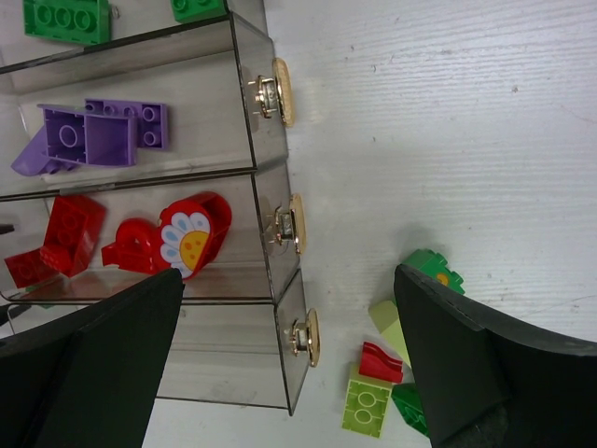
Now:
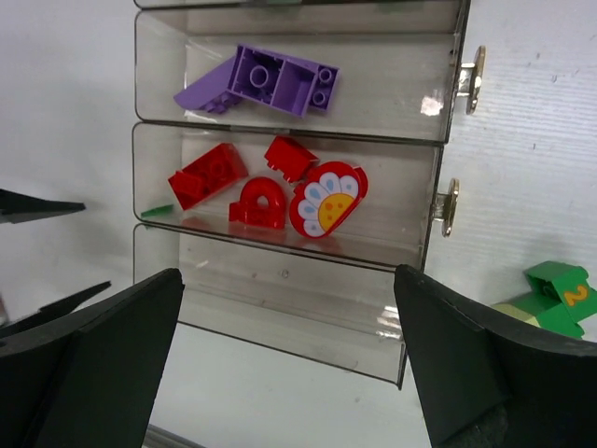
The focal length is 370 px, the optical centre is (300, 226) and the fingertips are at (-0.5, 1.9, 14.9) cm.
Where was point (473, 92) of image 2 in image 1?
[282, 106]
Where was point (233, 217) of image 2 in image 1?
[108, 264]
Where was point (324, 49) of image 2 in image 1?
[149, 84]
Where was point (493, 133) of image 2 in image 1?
[333, 135]
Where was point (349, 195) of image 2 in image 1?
[203, 231]
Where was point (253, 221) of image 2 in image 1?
[128, 267]
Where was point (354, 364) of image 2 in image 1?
[251, 396]
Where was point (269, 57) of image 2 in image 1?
[70, 114]
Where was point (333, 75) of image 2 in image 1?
[157, 111]
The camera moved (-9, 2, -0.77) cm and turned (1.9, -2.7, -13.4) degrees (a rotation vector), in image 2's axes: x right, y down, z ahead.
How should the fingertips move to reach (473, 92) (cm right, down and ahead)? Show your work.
Match in image 1: (282, 106)
Lens distortion: small
Corrected for the turn = (282, 106) rotated by (-1.9, 2.7, 13.4) degrees = (326, 120)
Disparity in x = 326 - 473 = -147 px
Pixels from centre = 326 - 300 = 26 px
Depth = (focal length × move right - pixels from centre × move ahead) / disparity = (370 × (-9) - 26 × (-0.77)) / (-147) = (-3330 - (-20.02)) / (-147) = -3309.98 / (-147) = 22.5 cm
Right of the camera = (x - centre x) × depth / focal length = (473 - 300) × 22.5 / 370 = 10.5 cm
Down from the camera = (y - centre y) × depth / focal length = (92 - 226) × 22.5 / 370 = -8.1 cm
From the fingertips = (right, down, depth) - fingertips = (10.5, -8.1, 22.5) - (-0.5, 1.9, 14.9) = (11.0, -10.0, 7.6) cm
Between the fingers? no
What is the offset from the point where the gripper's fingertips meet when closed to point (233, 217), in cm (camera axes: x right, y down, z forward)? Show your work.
Match in image 1: (108, 264)
Lens distortion: small
Corrected for the turn = (108, 264) rotated by (-1.9, 2.7, 13.4) degrees = (124, 233)
Disparity in x = 124 - 233 = -109 px
Pixels from centre = 124 - 300 = -176 px
Depth = (focal length × move right - pixels from centre × move ahead) / disparity = (370 × (-9) - (-176) × (-0.77)) / (-109) = (-3330 - 135.52) / (-109) = -3465.52 / (-109) = 31.8 cm
Right of the camera = (x - centre x) × depth / focal length = (233 - 300) × 31.8 / 370 = -5.8 cm
Down from the camera = (y - centre y) × depth / focal length = (217 - 226) × 31.8 / 370 = -0.8 cm
From the fingertips = (right, down, depth) - fingertips = (-5.8, -0.8, 31.8) - (-0.5, 1.9, 14.9) = (-5.3, -2.7, 16.9) cm
Between the fingers? no
